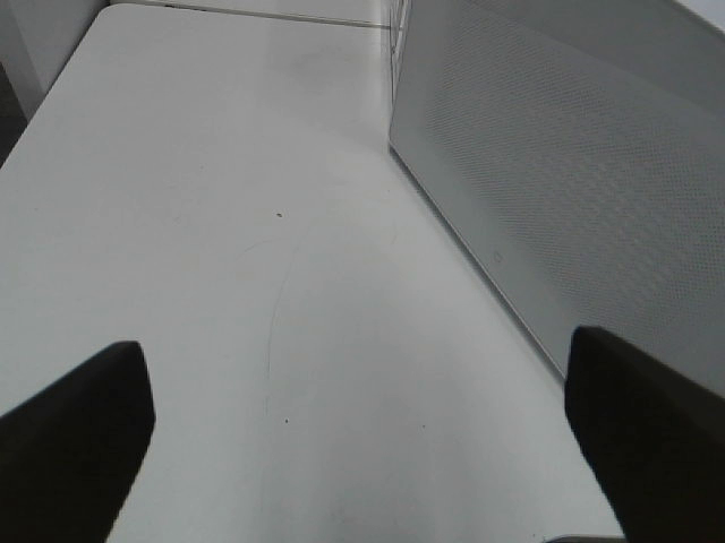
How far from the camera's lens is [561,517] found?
13.39 inches

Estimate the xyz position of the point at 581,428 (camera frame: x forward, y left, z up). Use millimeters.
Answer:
(116, -46, -37)

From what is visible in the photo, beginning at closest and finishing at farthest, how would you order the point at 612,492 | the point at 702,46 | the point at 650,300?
1. the point at 612,492
2. the point at 702,46
3. the point at 650,300

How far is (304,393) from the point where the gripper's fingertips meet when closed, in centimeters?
27.0

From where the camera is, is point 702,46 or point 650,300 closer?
point 702,46

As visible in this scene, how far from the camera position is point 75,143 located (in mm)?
535

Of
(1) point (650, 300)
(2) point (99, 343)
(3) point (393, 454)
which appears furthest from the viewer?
(2) point (99, 343)

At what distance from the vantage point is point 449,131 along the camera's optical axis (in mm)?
464

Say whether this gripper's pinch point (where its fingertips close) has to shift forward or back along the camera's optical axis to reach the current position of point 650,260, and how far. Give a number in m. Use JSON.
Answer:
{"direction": "forward", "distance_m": 0.188}

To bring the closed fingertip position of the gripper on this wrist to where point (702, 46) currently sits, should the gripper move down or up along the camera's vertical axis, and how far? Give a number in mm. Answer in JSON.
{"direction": "up", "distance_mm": 122}

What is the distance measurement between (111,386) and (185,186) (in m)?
0.43

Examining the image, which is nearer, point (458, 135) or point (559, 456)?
point (559, 456)

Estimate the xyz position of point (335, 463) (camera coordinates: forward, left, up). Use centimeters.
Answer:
(35.0, 1.5, -13.5)

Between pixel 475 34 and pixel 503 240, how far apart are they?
0.15m

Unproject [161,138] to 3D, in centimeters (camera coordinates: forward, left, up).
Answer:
(55.0, 19.5, 10.6)

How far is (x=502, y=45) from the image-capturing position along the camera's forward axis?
0.38m

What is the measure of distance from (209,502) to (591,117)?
314 millimetres

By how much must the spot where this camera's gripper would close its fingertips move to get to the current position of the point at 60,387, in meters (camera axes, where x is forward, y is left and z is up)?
(-0.024, 0.051, 0.008)

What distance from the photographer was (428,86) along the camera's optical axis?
0.47 meters

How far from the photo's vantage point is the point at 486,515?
13.26 inches

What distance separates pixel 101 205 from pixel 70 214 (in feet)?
0.08

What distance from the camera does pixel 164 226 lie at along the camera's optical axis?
47.2 cm

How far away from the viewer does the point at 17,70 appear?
0.58 m

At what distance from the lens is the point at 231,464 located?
344 mm

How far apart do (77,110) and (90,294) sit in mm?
246

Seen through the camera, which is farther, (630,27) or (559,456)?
(559,456)

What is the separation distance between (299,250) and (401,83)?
0.18 meters
